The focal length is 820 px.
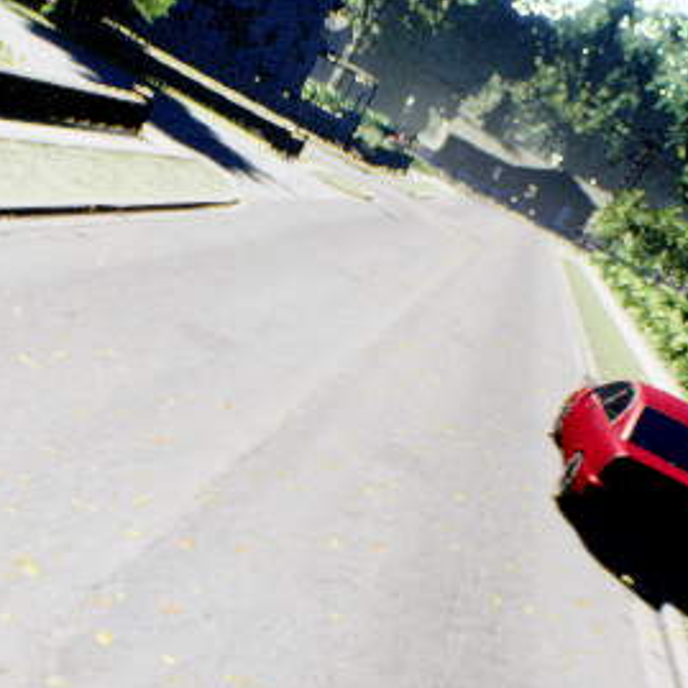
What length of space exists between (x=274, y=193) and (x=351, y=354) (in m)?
11.2

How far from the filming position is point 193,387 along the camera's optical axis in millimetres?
8020

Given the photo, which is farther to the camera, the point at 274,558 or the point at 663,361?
the point at 663,361

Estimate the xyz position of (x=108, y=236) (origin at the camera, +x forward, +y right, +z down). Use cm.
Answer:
(1124, -331, -146)

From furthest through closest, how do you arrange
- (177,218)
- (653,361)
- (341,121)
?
(341,121) → (653,361) → (177,218)

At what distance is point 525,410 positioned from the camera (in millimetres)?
14363

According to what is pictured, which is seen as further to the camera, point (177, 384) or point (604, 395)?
point (604, 395)

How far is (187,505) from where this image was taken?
5.98 m

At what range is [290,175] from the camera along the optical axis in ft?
88.9

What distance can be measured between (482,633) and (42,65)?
2104 centimetres

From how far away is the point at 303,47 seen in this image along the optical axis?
179 feet

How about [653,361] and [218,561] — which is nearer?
[218,561]

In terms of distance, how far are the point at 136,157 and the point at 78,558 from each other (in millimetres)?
13333

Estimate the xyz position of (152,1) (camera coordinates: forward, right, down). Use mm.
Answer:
(34343, -8056, -13843)

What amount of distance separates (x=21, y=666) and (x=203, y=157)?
745 inches

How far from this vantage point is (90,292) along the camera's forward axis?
8.94 m

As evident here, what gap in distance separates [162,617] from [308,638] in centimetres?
108

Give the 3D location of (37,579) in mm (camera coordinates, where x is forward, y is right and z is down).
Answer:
(4399, -1770, 1355)

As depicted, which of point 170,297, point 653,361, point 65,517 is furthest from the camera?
point 653,361

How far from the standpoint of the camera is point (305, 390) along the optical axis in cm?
964

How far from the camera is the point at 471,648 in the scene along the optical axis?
628cm

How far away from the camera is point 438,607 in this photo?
21.6 feet

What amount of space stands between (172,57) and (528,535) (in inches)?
1839
